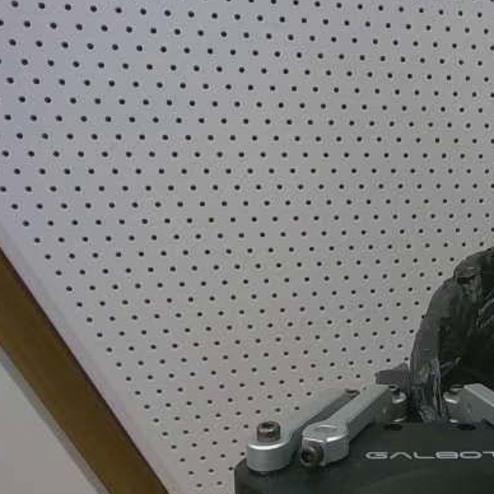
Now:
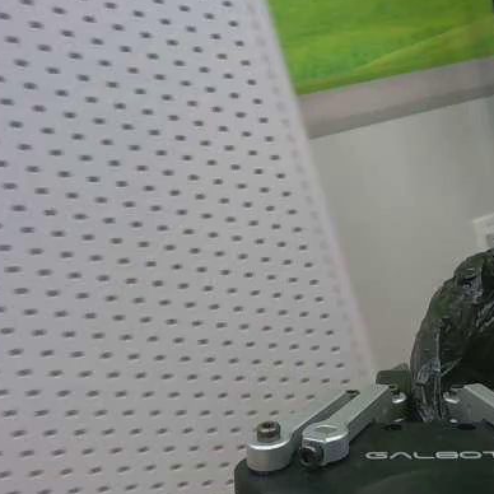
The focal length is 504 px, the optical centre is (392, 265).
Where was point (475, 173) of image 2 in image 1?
out of view
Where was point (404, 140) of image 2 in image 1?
out of view
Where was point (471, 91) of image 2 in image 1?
out of view
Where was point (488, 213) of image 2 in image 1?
out of view
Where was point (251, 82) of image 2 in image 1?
out of view
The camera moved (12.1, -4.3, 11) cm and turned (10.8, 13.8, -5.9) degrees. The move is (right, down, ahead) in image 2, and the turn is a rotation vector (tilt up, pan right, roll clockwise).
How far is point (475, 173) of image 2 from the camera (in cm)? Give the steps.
Same point in image 1: out of view, so can't triangulate
Depth ≈ 111.5 cm
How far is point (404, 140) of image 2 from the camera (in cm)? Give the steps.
Same point in image 1: out of view, so can't triangulate
Depth ≈ 104.1 cm
